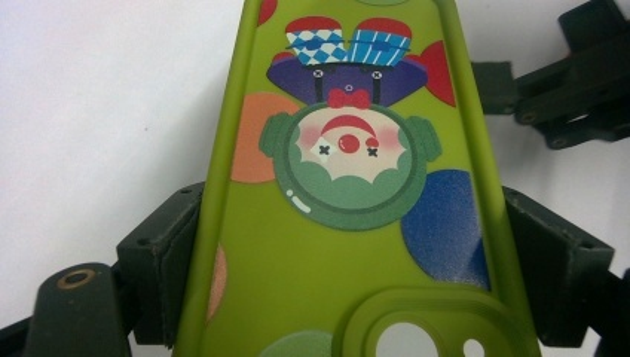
What's the depth of the case at <349, 223> in this frame? Report lengths in cm. Number only.
Answer: 7.3
What's the depth of point <375, 274> in this frame? Report lengths in cm. Number only.
Answer: 6.8
What's the depth of point <590, 121> in this frame? Report lengths in cm. Number only.
Answer: 12.4
What's the depth of point <419, 49> in this frame? Report lengths in cm. Number only.
Answer: 9.9
What's the depth of point <336, 308> in this frame? Report lengths in cm. Number only.
Answer: 6.5
What's the depth of point <445, 176> in this frame? Report lengths in cm. Number only.
Answer: 8.0
Which has the larger distance to the camera, point <112, 87> or point <345, 241>?
Answer: point <112, 87>
